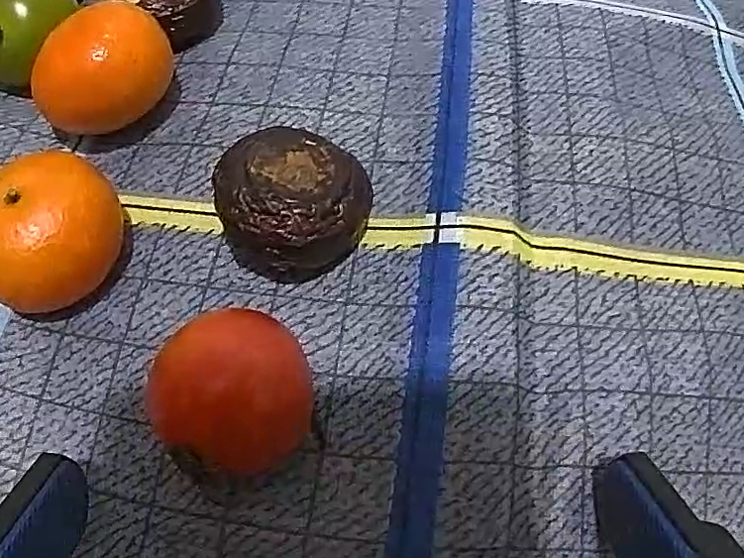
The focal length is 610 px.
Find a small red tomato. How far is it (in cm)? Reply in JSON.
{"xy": [229, 393], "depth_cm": 10.0}
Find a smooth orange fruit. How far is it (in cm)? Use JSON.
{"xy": [48, 219], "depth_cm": 11.8}
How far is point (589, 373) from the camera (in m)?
0.125
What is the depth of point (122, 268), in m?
0.142
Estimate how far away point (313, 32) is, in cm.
18.2
